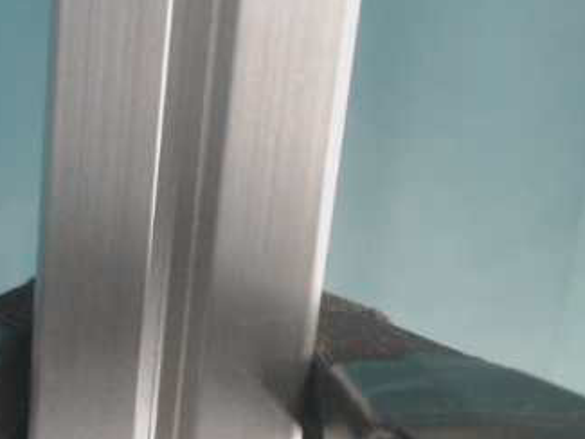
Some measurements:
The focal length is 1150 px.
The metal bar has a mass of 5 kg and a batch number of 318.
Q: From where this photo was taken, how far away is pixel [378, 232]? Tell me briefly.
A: Somewhere near 45.8 centimetres.
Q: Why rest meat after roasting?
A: Resting lets the juices settle so the meat stays moist when cut.
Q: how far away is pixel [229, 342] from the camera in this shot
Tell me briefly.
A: Close to 11.8 centimetres.
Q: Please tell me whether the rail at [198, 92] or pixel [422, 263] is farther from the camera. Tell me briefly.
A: Looks like pixel [422, 263].
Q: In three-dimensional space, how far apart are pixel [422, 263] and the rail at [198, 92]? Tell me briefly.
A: Close to 35.7 centimetres.
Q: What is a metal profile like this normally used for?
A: It is normally used to build frames or support structures.
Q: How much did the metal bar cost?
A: Can't tell from the photo.
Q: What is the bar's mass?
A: The bar's mass is 5 kg.
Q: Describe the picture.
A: A silvery, grooved metal bar stands upright and slightly tilted in front of a pale blue-green background, with blurry dark shapes near the bottom.
